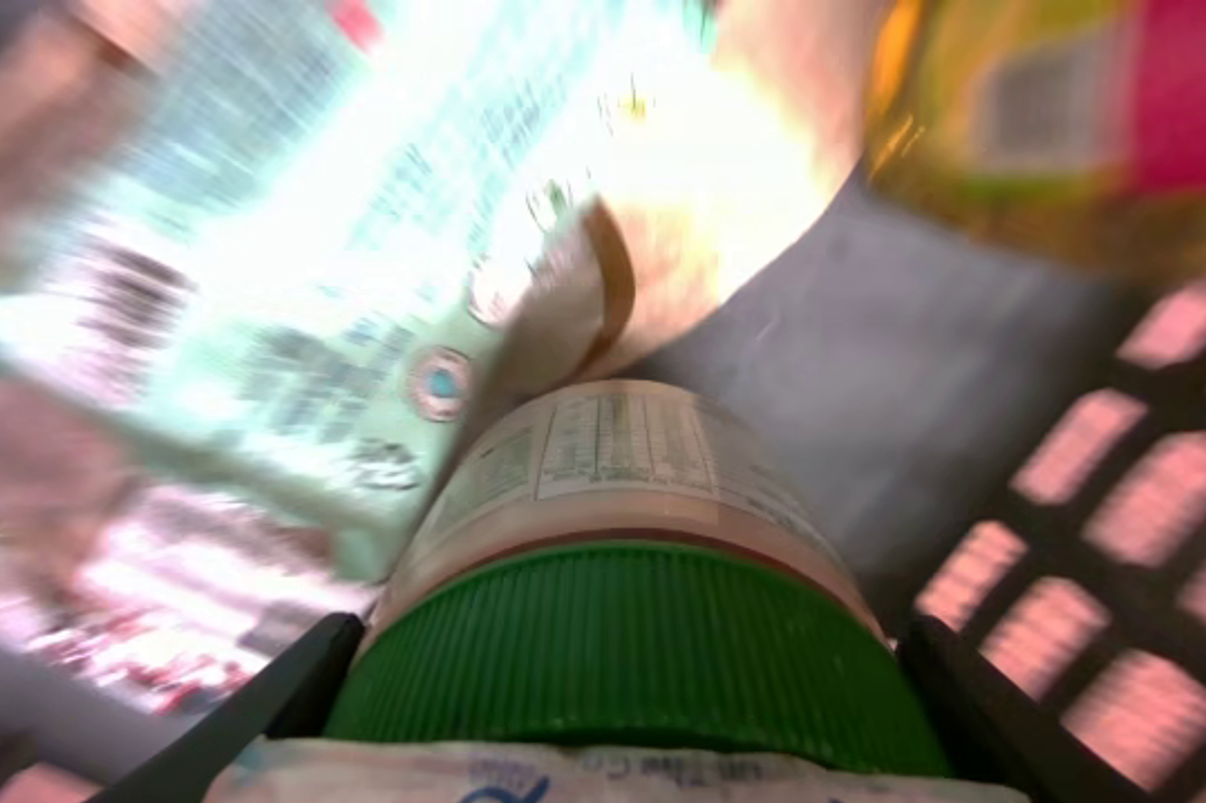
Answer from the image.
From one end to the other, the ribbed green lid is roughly 2.0 in.
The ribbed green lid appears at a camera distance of 2.5 in.
